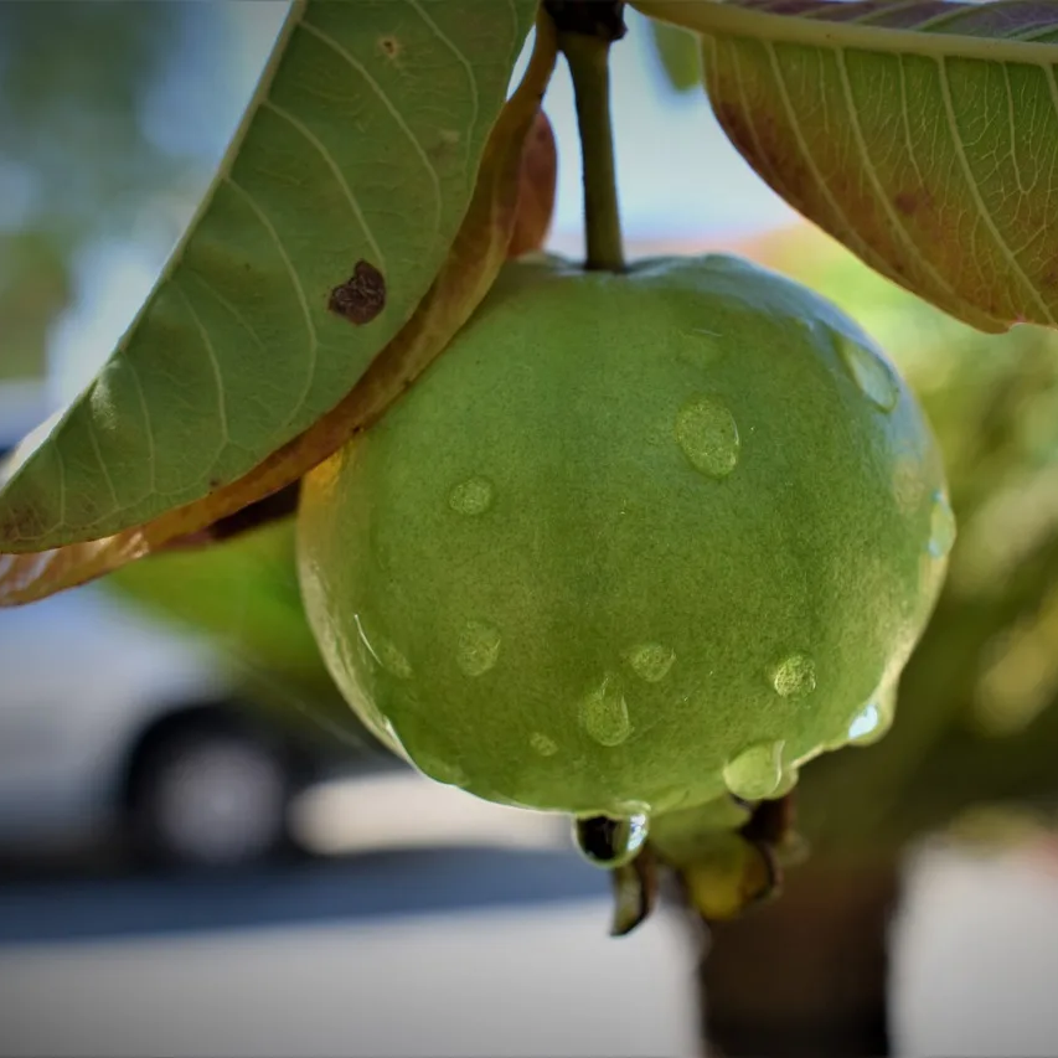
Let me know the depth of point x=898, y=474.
Approximately 16 centimeters.
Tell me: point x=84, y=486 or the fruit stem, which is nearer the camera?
Point x=84, y=486.
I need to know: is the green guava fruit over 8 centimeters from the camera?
Yep.
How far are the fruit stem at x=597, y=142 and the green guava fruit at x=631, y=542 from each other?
Approximately 4 centimeters.
